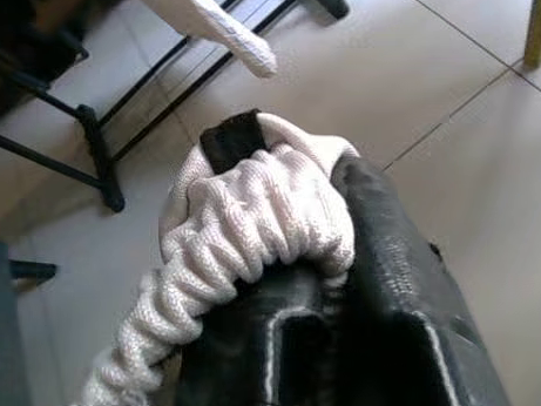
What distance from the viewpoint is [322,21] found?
3.535ft

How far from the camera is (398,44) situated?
95.7cm

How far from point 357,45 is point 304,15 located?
0.601ft

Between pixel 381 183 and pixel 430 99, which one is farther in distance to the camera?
pixel 430 99

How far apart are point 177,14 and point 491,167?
23.17 inches

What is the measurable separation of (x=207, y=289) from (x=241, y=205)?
11mm

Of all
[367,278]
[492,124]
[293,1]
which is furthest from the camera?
[293,1]

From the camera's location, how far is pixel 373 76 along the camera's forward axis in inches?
37.72

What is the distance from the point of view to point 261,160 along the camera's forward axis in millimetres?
68

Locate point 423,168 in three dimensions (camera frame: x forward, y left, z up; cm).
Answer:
(85.5, -27.1, 6.3)

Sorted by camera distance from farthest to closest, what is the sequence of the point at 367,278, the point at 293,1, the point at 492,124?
the point at 293,1
the point at 492,124
the point at 367,278

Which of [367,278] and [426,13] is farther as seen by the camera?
[426,13]

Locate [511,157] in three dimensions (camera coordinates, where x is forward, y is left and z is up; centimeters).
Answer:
(79.5, -39.8, 7.6)

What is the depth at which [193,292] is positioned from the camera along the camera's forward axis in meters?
0.062

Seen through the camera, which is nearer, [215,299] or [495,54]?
[215,299]

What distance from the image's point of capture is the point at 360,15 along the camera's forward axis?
3.374 ft

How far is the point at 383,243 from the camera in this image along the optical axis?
0.064 m

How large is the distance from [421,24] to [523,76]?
0.756 feet

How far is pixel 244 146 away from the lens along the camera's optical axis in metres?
0.085

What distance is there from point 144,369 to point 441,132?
86.9 cm

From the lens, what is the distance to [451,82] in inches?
34.61

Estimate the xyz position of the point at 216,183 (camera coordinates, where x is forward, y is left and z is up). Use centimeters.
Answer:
(6.6, 0.8, 0.3)
